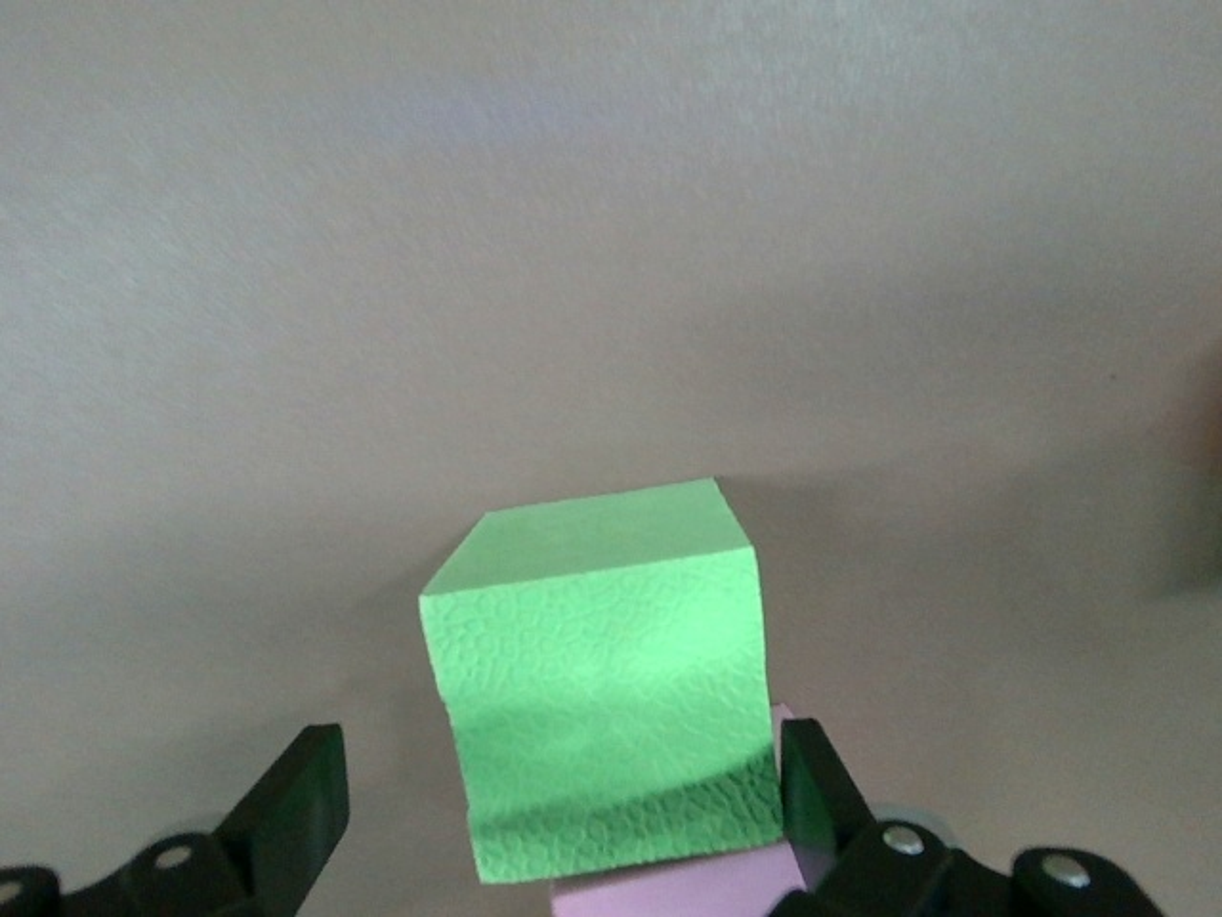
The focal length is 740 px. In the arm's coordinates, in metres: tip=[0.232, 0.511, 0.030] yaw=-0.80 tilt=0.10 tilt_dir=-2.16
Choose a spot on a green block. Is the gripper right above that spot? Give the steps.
Green block: at (606, 681)
Going straight down, the gripper lands at: (567, 730)
Error right in the picture ≈ 0.009 m
Error up in the picture ≈ 0.028 m
Picture right, in the arm's axes = (cos(yaw), sin(yaw)) = (cos(-0.80), sin(-0.80)) = (0.697, -0.717)
Picture up, in the arm's axes = (-sin(yaw), cos(yaw)) = (0.717, 0.697)
Move = error right · picture right + error up · picture up = 0.009 · (0.697, -0.717) + 0.028 · (0.717, 0.697) = (0.026, 0.013) m
New position = tip + move = (0.232, 0.511) + (0.026, 0.013) = (0.258, 0.524) m
Length of the move = √(0.026² + 0.013²) = 0.029 m
Lined up (within 0.02 m)? 0.029 ≥ 0.02, so no
